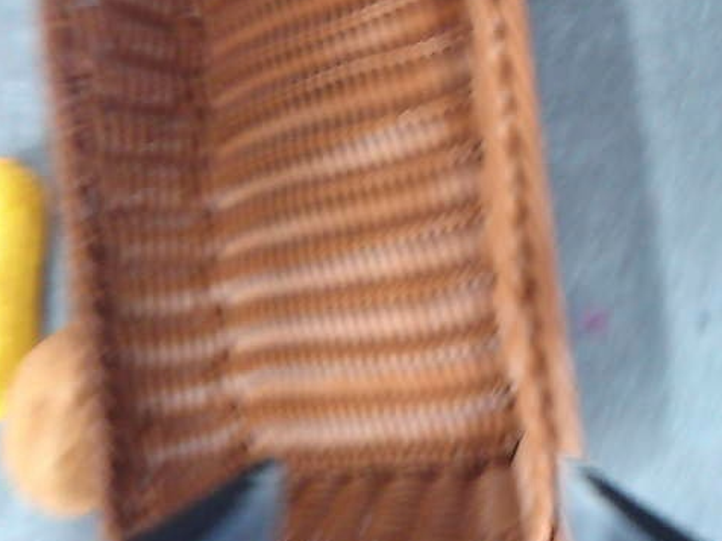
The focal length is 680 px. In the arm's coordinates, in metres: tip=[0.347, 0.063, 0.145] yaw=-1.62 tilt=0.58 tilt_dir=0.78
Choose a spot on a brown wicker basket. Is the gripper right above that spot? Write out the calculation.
Brown wicker basket: pixel (304, 175)
Going straight down, the gripper lands at: (431, 475)
Offset right in the image: about -0.116 m
Offset up in the image: about 0.097 m
Image right, in the arm's axes = (cos(yaw), sin(yaw)) = (cos(-1.62), sin(-1.62)) = (-0.049, -0.999)
Image up, in the arm's axes = (-sin(yaw), cos(yaw)) = (0.999, -0.049)
Move = offset right * image right + offset up * image up = -0.116 * (-0.049, -0.999) + 0.097 * (0.999, -0.049) = (0.103, 0.111) m
Goal = tip + move = (0.347, 0.063) + (0.103, 0.111) = (0.450, 0.174) m
Distance to move = sqrt(0.103^2 + 0.111^2) = 0.151 m
Lined up (within 0.02 m)? 0.151 >= 0.02, so no
